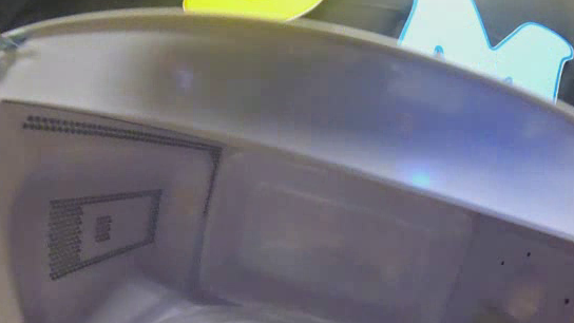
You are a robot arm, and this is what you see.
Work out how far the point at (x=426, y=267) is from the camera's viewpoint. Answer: Around 280 mm.
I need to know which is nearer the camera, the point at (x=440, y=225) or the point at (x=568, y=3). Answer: The point at (x=440, y=225).
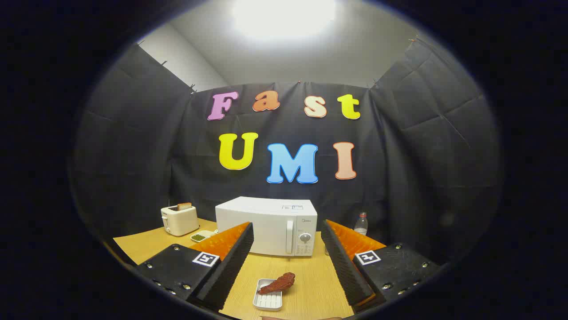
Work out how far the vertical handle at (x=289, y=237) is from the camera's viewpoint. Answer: Around 463 mm.
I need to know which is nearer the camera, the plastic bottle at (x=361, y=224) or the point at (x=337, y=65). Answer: The plastic bottle at (x=361, y=224).
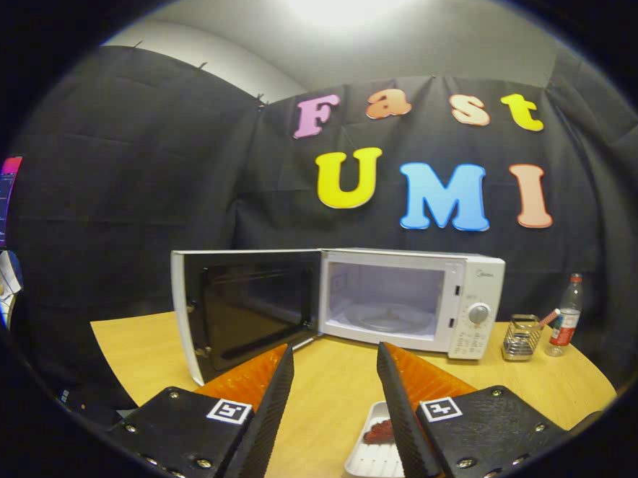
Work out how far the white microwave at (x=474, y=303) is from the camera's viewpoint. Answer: Around 330 mm.
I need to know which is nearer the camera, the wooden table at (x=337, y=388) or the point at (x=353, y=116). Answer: The wooden table at (x=337, y=388).
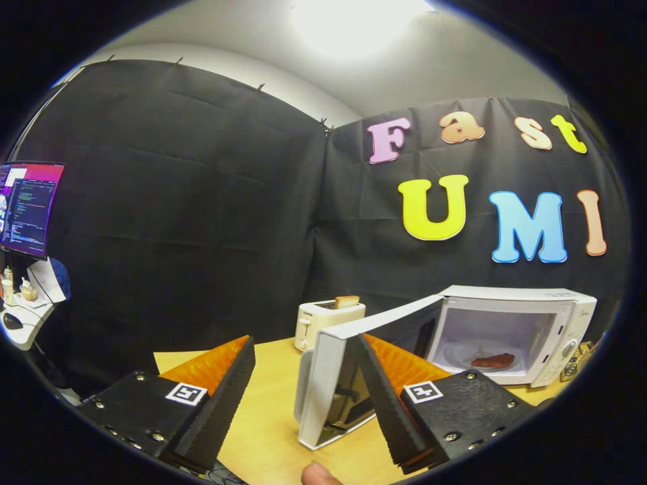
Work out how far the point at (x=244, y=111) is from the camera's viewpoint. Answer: Around 905 mm.
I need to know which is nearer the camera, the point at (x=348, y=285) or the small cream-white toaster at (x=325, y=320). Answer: The small cream-white toaster at (x=325, y=320).
